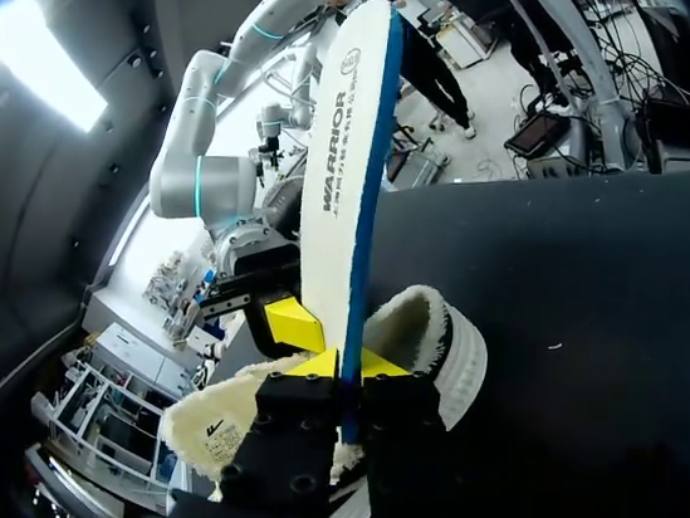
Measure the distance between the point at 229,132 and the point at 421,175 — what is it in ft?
12.35

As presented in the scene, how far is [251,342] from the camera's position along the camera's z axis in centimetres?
49.0

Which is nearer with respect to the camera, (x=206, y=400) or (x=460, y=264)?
(x=206, y=400)

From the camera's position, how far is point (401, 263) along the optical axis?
26.5 cm

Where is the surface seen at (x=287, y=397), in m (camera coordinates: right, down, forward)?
(-0.018, 0.042, 0.071)

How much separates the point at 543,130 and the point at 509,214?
898mm

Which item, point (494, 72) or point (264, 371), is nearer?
point (264, 371)

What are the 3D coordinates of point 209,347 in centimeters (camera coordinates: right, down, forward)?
(-75.6, 49.6, 128.6)

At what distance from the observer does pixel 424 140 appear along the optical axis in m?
2.42

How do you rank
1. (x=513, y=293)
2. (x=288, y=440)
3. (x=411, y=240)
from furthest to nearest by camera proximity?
1. (x=411, y=240)
2. (x=513, y=293)
3. (x=288, y=440)

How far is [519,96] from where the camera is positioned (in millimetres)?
1524

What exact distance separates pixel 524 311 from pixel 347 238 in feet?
0.40

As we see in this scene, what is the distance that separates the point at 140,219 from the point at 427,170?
4.61m

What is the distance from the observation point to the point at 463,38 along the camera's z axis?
7.848ft

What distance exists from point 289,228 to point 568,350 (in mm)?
1258

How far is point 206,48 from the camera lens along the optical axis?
2.90 metres

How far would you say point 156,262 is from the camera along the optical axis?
3931mm

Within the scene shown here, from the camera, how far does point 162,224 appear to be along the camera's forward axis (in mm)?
3928

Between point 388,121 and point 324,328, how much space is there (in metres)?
0.10

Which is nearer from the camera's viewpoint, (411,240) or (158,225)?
(411,240)

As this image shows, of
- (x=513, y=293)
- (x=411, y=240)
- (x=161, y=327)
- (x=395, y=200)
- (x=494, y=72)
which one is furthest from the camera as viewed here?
(x=161, y=327)

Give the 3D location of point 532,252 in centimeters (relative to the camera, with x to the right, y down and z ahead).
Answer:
(12.7, -0.4, 14.8)

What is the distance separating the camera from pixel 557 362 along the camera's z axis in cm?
9.7
